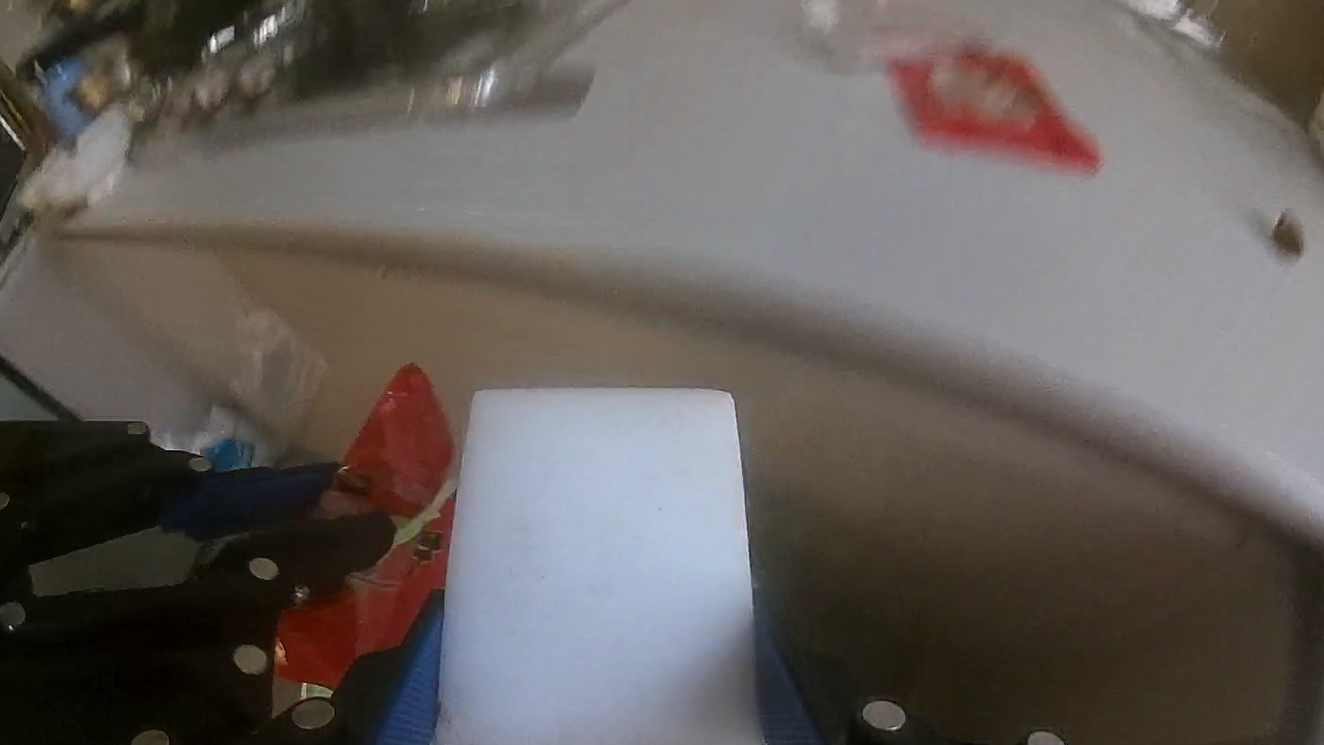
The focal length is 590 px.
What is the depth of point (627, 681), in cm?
9.8
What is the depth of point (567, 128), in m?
0.217
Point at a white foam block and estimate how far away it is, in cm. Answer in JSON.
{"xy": [599, 618], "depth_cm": 10.4}
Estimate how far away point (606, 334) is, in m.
0.240
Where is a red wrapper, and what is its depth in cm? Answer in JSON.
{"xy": [399, 437], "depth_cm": 16.8}
